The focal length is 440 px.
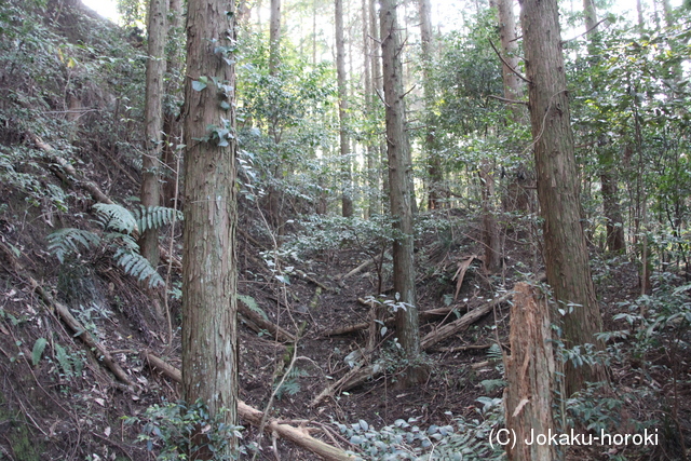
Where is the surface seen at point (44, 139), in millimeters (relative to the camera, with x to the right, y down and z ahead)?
(-3971, -1198, 5789)

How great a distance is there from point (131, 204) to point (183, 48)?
298cm

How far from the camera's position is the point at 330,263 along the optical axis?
35.9 feet

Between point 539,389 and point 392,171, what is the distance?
15.4 feet

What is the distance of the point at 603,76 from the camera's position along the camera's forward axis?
504 centimetres

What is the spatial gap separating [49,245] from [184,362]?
3.01 m

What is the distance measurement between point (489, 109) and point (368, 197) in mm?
3664

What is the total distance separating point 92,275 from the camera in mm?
5262

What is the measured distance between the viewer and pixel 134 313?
5.49 meters

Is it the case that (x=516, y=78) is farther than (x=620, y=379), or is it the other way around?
(x=516, y=78)

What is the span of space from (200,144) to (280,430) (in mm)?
2474

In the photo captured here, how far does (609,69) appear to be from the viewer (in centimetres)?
462

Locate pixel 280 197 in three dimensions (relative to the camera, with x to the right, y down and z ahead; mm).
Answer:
(-1401, -718, 9406)

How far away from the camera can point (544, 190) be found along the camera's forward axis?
14.6 feet

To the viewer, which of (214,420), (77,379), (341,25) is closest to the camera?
(214,420)

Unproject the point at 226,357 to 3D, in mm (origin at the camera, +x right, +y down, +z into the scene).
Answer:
(-850, 908, 3123)

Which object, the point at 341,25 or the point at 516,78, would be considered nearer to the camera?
the point at 516,78

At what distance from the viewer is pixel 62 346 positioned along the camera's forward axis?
4160mm

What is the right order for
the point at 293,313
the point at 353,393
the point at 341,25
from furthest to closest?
the point at 341,25
the point at 293,313
the point at 353,393

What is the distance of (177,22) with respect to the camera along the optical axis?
25.6ft

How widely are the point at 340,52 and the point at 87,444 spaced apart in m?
15.0

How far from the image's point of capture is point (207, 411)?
3012mm

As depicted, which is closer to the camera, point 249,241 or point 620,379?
point 620,379
